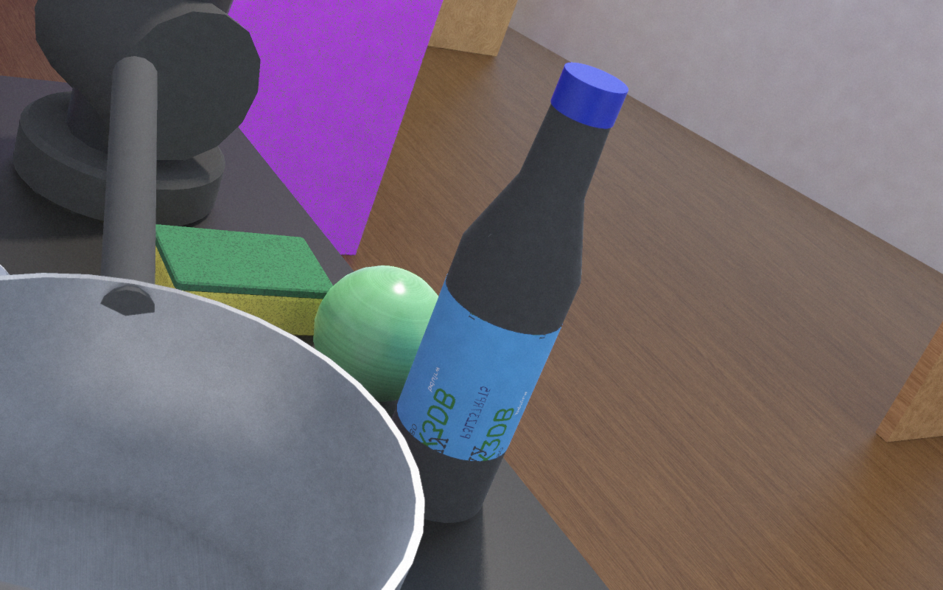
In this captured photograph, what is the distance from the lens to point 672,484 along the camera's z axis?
6.730ft

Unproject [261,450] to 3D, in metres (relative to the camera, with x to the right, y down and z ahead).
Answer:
(-0.088, 0.065, 0.517)

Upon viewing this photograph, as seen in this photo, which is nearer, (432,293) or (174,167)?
(432,293)

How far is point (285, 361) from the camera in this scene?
49.9 cm

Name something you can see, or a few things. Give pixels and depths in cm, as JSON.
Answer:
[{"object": "sponge", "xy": [244, 273], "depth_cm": 69.6}]

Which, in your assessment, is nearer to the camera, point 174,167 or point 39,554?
point 39,554

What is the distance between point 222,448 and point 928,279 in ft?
10.56

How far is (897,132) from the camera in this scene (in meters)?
3.52

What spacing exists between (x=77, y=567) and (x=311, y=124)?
5.545 feet

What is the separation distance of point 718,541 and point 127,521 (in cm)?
154.3

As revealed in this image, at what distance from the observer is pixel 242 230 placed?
31.90 inches

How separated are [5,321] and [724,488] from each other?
5.789ft

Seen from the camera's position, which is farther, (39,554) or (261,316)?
(261,316)

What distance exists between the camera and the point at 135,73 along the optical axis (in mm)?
600

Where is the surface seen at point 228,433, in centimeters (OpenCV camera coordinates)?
(-10.2, 5.8, 52.0)

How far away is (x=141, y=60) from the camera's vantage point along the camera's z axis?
60.9 cm

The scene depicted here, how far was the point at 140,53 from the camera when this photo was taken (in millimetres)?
701

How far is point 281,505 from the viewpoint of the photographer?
1.697ft
